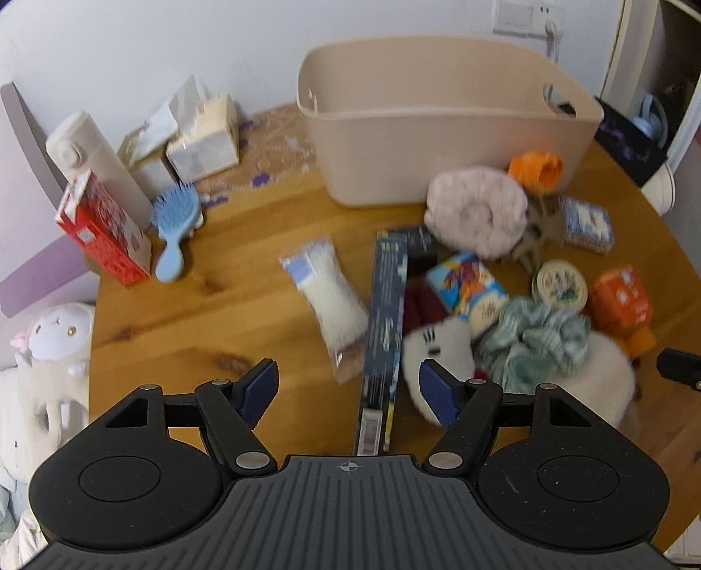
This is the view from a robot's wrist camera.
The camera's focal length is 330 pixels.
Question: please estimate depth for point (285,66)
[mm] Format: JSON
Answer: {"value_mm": 412}

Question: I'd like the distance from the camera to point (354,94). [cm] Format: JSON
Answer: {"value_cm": 38.2}

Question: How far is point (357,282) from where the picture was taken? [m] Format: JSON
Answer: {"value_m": 0.293}

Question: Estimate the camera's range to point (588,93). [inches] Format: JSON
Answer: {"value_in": 9.2}

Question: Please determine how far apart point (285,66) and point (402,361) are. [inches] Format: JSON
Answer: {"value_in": 17.9}

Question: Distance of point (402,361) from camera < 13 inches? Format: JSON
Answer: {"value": true}

